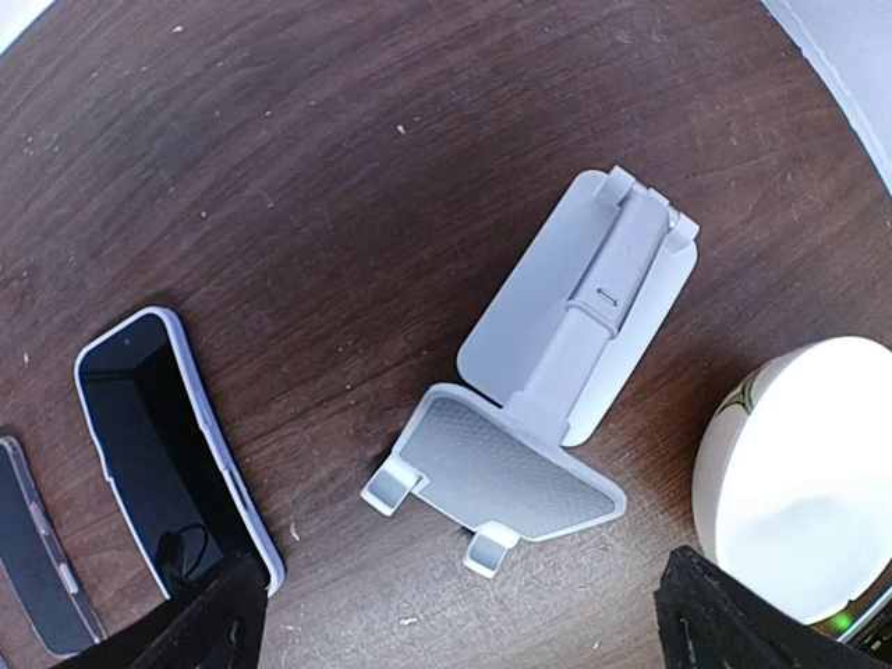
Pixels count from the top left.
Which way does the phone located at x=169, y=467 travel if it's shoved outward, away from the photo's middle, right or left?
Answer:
left
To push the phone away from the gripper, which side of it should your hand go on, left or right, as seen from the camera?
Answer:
right
